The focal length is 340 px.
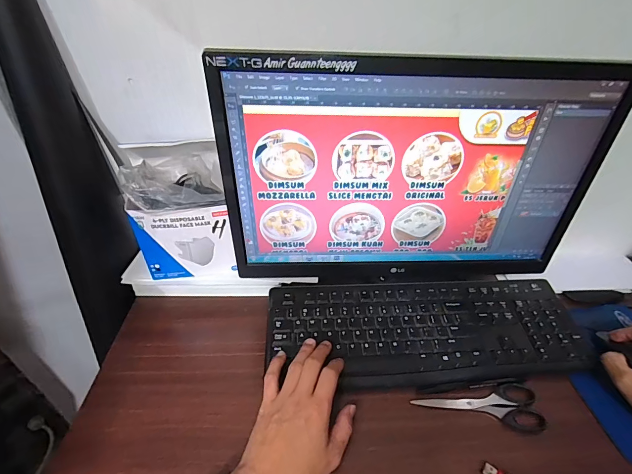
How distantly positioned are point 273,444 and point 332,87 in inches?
14.00

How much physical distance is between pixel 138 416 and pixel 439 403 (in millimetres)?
358

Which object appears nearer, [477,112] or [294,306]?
[477,112]

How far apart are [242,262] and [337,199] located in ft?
0.51

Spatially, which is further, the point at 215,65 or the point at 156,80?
the point at 156,80

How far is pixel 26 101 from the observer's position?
1.303 feet

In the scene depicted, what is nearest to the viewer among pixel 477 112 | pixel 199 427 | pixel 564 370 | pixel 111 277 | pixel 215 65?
pixel 215 65

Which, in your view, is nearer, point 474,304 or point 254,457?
point 254,457

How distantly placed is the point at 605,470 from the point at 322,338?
347 millimetres

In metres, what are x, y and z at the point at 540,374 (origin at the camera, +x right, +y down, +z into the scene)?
(0.296, 0.182, 0.425)

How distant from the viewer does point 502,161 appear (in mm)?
384

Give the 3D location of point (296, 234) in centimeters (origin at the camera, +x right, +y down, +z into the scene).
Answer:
(-2.4, -0.3, 43.4)

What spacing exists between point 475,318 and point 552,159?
0.23 m

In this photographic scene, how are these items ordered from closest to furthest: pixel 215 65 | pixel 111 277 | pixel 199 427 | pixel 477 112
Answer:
pixel 215 65, pixel 477 112, pixel 199 427, pixel 111 277

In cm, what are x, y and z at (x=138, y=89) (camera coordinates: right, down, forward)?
(-22.1, -18.4, 43.9)

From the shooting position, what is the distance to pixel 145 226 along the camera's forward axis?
44.3 centimetres

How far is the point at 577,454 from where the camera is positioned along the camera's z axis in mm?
361

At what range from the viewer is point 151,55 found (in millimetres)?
419

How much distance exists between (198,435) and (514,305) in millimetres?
462

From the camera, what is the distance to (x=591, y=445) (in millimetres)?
370

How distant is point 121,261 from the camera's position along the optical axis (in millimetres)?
512

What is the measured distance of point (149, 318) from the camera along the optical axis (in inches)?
19.99

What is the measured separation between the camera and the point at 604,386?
0.41 metres
